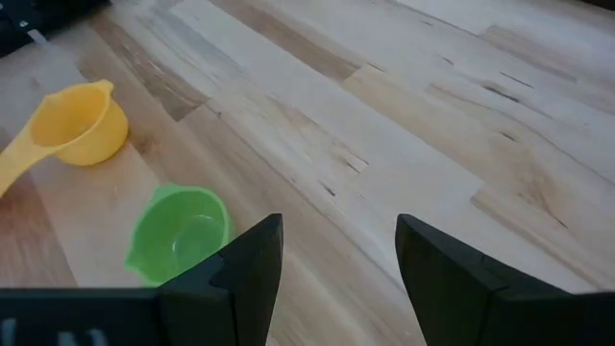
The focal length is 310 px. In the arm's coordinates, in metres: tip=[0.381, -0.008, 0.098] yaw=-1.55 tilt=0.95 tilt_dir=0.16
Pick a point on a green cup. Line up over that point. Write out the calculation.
Green cup: pixel (184, 230)
Spot straight below the gripper: (361, 296)
Gap right in the picture ≈ -0.124 m
Gap up in the picture ≈ 0.048 m
Picture right, in the arm's axes = (cos(yaw), sin(yaw)) = (cos(-1.55), sin(-1.55)) = (0.021, -1.000)
Picture up, in the arm's axes = (-sin(yaw), cos(yaw)) = (1.000, 0.021)
Move = gap right × picture right + gap up × picture up = -0.124 × (0.021, -1.000) + 0.048 × (1.000, 0.021) = (0.045, 0.125) m
Goal = tip + move = (0.381, -0.008) + (0.045, 0.125) = (0.426, 0.117) m
Length of the move = √(0.045² + 0.125²) = 0.133 m
Already lined up (within 0.02 m)? 0.133 ≥ 0.02, so no
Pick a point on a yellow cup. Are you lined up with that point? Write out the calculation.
Yellow cup: pixel (78, 123)
Spot straight below the gripper: (361, 296)
Gap right in the picture ≈ -0.251 m
Gap up in the picture ≈ 0.157 m
Picture right, in the arm's axes = (cos(yaw), sin(yaw)) = (cos(-1.55), sin(-1.55)) = (0.021, -1.000)
Picture up, in the arm's axes = (-sin(yaw), cos(yaw)) = (1.000, 0.021)
Move = gap right × picture right + gap up × picture up = -0.251 × (0.021, -1.000) + 0.157 × (1.000, 0.021) = (0.152, 0.254) m
Goal = tip + move = (0.381, -0.008) + (0.152, 0.254) = (0.533, 0.246) m
Length of the move = √(0.152² + 0.254²) = 0.296 m
Lined up (within 0.02 m)? 0.296 ≥ 0.02, so no
